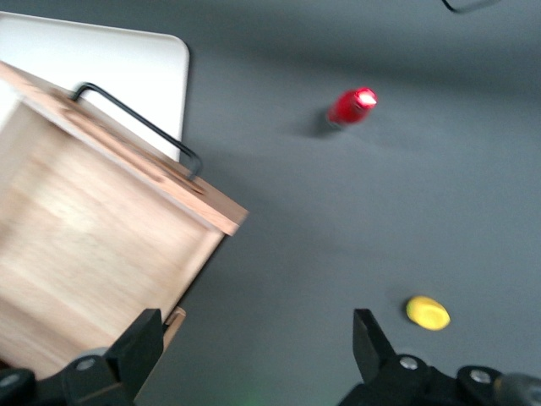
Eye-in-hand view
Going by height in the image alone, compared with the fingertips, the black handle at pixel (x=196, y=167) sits higher.
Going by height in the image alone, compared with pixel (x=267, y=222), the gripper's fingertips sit lower.
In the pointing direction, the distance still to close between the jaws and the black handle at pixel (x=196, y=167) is 24 cm.
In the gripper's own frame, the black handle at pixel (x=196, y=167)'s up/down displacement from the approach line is 7 cm up.
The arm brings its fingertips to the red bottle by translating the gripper 12 cm right, 15 cm up and 35 cm forward.
